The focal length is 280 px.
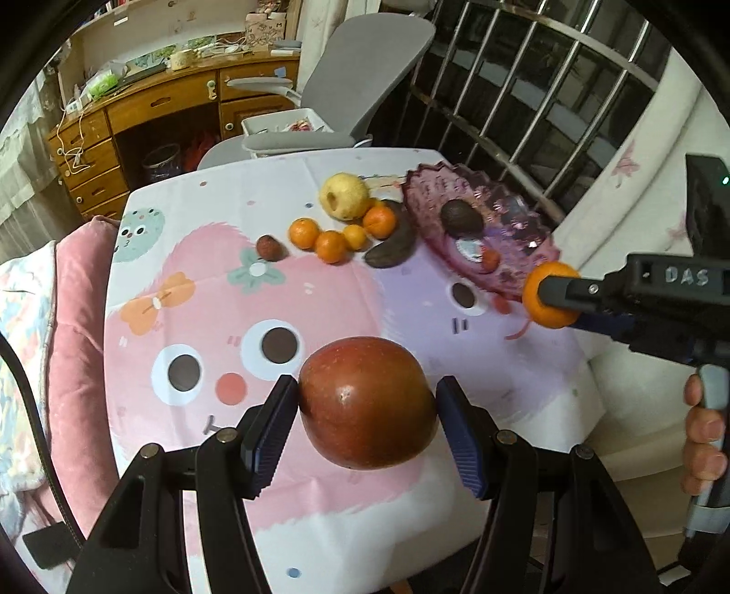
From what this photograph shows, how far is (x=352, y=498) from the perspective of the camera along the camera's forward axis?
0.228m

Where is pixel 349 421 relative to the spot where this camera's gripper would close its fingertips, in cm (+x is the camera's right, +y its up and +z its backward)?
(-0.5, -0.2, 4.1)

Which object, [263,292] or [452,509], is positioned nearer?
[452,509]

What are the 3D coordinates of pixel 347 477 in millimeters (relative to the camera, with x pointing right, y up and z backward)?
(-16, -161, -237)

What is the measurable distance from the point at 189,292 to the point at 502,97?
2.421 ft

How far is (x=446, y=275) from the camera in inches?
15.04

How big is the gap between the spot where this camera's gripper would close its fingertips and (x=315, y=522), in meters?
0.190

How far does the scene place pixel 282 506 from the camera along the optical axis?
21.1 cm

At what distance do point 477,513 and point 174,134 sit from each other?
1.838 meters

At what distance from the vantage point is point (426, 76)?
2.072ft

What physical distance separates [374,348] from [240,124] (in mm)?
1276

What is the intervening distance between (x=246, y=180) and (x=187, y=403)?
35.6 centimetres

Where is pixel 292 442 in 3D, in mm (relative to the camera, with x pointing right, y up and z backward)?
(-69, -127, -245)

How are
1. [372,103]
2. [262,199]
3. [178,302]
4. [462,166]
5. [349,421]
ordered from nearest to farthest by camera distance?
[349,421] < [178,302] < [262,199] < [462,166] < [372,103]

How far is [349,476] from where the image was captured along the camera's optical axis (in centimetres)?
23.8

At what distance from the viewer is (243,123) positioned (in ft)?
2.274

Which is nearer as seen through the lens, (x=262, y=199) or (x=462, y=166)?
(x=262, y=199)

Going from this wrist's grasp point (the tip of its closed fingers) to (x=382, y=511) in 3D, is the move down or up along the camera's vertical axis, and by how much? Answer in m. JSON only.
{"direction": "down", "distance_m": 0.162}

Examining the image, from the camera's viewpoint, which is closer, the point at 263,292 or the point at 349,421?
the point at 349,421

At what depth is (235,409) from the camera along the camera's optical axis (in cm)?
24.8

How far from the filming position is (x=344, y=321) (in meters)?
0.318

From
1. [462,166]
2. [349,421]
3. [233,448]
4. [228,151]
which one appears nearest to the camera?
[233,448]

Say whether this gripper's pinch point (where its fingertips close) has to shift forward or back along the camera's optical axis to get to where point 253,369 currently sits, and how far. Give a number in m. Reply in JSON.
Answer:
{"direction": "forward", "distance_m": 0.141}

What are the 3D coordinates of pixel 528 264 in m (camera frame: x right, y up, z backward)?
(0.266, 0.074, -0.395)

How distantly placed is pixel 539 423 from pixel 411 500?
0.198 meters

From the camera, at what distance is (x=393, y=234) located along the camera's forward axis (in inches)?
14.52

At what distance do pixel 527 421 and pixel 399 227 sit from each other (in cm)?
31.1
